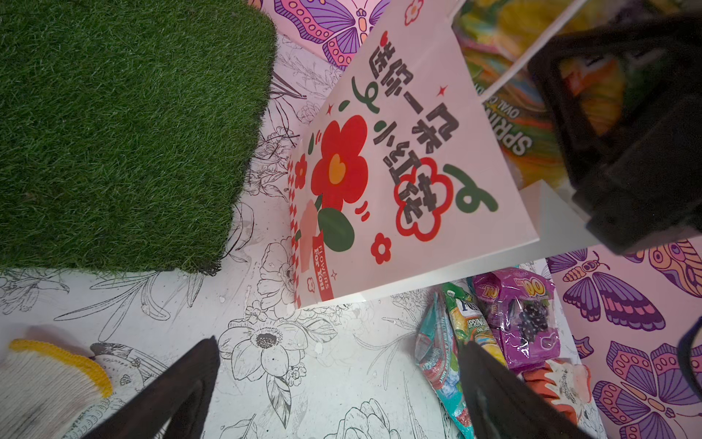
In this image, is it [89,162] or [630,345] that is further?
[630,345]

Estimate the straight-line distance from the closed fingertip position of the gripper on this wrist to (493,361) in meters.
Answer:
0.054

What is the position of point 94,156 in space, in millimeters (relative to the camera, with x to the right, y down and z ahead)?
(-254, -57, 255)

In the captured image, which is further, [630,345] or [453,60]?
[630,345]

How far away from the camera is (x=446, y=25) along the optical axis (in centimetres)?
15.3

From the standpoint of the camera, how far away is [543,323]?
0.426 meters

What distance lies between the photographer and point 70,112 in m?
0.257

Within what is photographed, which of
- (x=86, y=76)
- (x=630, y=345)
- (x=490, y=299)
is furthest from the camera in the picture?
(x=630, y=345)

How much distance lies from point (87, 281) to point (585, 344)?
1012 millimetres

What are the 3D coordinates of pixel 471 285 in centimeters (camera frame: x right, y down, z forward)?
(26.4, 13.2, 49.0)

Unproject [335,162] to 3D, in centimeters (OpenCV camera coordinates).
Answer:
(-0.4, -4.9, 24.6)

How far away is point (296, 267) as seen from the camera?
0.995ft

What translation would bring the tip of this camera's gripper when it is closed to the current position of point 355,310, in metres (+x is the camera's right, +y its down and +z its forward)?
(0.022, 0.076, 0.252)

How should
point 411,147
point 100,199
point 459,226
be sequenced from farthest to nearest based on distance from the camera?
point 100,199 > point 411,147 > point 459,226

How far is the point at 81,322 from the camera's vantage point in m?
0.213

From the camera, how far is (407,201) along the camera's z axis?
166 millimetres

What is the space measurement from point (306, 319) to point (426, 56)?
283mm

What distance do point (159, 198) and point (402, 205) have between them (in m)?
0.262

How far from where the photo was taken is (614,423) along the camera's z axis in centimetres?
57.4

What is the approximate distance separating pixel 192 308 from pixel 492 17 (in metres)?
0.331

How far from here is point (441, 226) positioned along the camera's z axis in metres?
0.141

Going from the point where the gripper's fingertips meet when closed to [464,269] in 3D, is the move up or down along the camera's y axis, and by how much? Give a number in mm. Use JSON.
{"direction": "up", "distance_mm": 19}

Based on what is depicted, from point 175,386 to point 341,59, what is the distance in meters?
0.623

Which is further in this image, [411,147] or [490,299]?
[490,299]

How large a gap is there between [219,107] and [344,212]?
0.258 metres

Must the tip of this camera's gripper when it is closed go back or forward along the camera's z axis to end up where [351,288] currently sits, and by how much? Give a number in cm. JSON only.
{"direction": "forward", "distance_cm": 10.5}

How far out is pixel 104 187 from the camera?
0.813 ft
